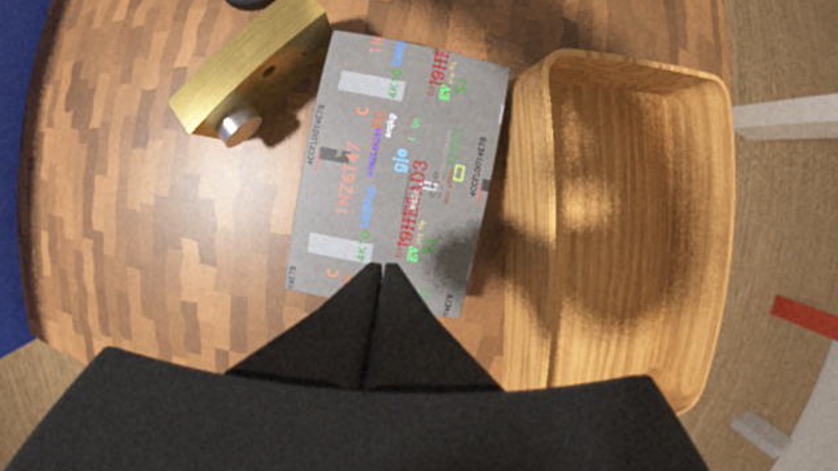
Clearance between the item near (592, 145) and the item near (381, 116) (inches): 0.4
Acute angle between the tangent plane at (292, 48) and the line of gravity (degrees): 1
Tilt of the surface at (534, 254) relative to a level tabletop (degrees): 90
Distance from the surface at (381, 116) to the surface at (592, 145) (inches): 7.9
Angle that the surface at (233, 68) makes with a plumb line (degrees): 90
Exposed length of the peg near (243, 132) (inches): 0.6
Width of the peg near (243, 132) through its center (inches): 1.4
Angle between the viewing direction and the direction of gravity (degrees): 11
